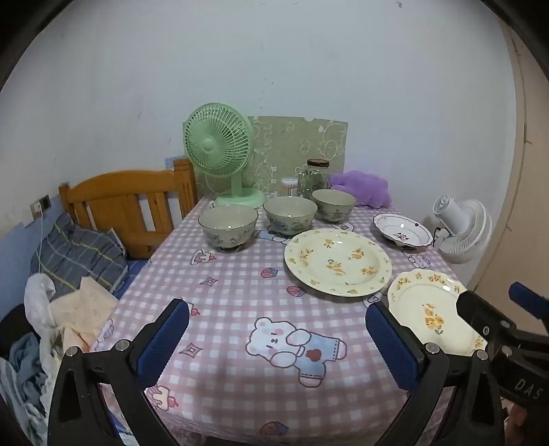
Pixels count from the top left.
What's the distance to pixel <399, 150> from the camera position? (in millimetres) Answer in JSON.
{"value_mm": 657}
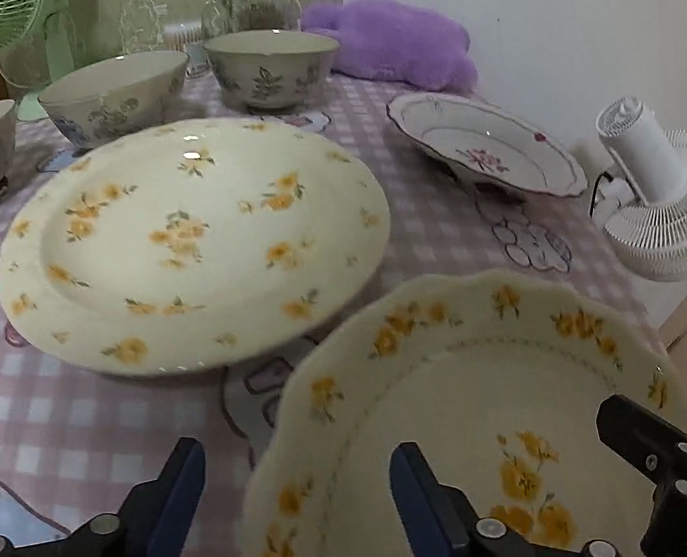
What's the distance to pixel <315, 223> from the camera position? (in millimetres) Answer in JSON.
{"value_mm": 205}
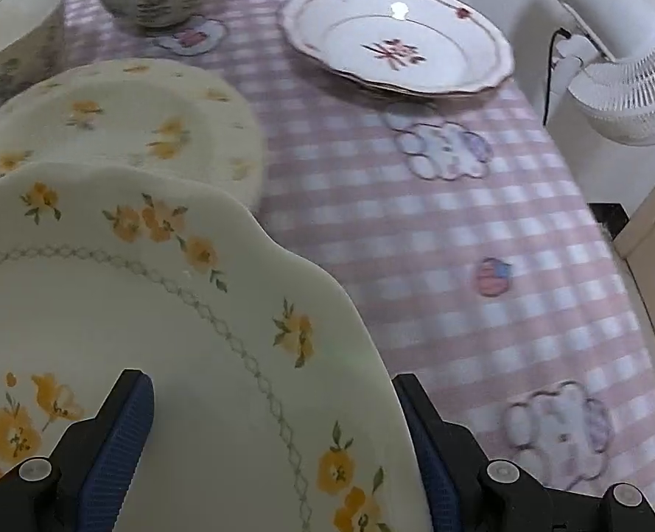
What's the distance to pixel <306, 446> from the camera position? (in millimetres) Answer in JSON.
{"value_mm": 103}
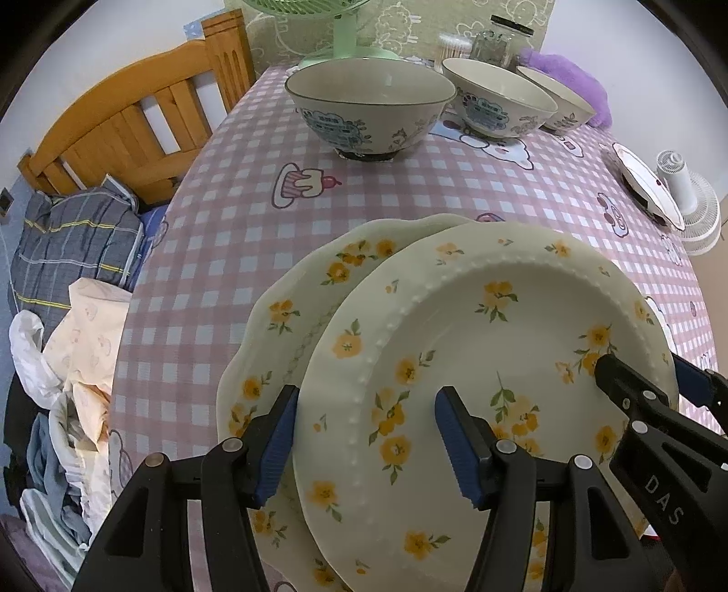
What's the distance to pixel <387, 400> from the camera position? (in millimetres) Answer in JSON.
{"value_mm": 113}
